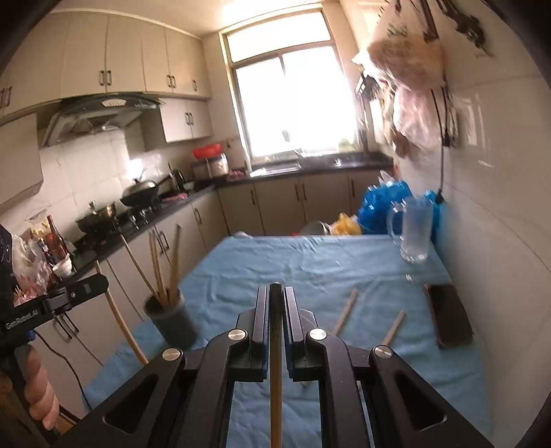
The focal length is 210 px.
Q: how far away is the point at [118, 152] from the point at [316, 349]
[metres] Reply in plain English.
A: A string stretched from the point at [316, 349] to the point at [118, 152] would measure 1.944 metres.
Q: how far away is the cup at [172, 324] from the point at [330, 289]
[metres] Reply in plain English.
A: A string stretched from the point at [330, 289] to the cup at [172, 324] would measure 0.330 metres.
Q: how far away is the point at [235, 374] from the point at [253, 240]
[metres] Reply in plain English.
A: A string stretched from the point at [253, 240] to the point at [235, 374] would measure 0.677 metres.
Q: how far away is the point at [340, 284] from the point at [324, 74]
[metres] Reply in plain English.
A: A string stretched from the point at [324, 74] to the point at [340, 284] would measure 2.086 metres.
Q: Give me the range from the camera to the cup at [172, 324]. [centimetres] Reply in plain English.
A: Measured from the camera, the cup at [172, 324] is 32.4 centimetres away.
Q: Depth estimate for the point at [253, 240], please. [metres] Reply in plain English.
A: Seen from the camera, the point at [253, 240] lies at a depth of 0.738 metres.
